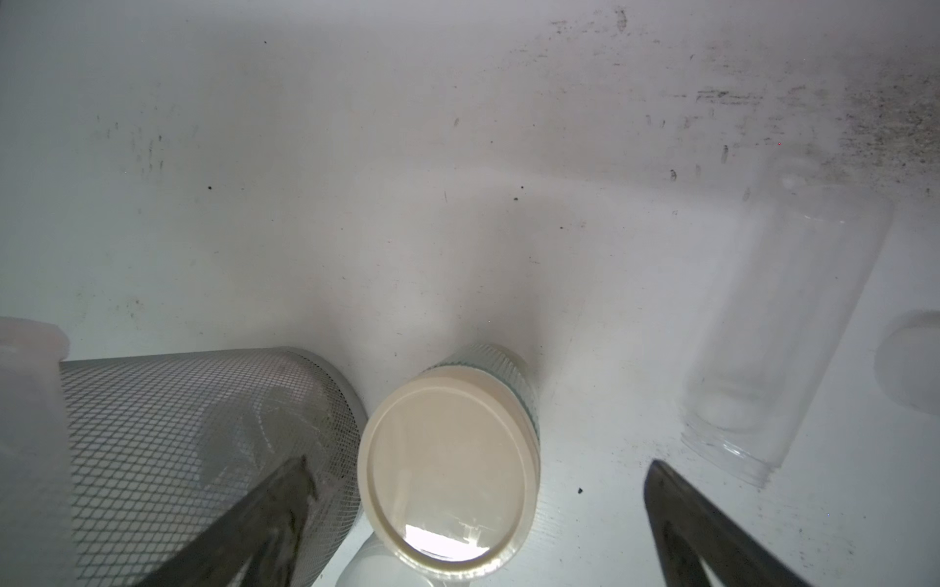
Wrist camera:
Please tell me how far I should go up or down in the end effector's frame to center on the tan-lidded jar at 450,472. Move the gripper 3.8cm down.
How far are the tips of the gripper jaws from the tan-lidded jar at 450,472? The gap is 4.9cm.
